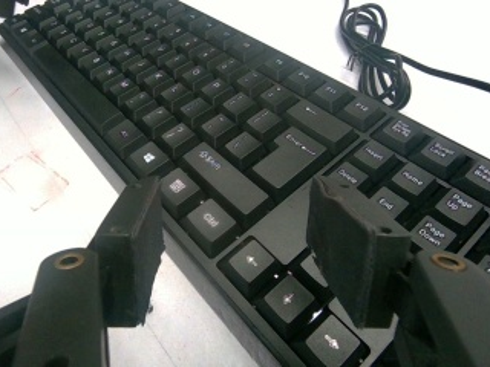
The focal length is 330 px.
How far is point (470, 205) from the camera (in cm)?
13.0
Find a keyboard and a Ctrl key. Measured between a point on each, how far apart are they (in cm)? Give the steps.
Keyboard: pixel (202, 110), depth ≈ 17.9 cm
Ctrl key: pixel (210, 225), depth ≈ 13.9 cm
Difference in the image plane ≈ 5.7 cm
Depth difference = 17.9 - 13.9 = 4.0 cm
Straight-line distance = √(difference in the image plane² + depth difference²) = √(5.7² + 4.0²) = 7.0 cm
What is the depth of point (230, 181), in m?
0.151
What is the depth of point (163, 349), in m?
0.130
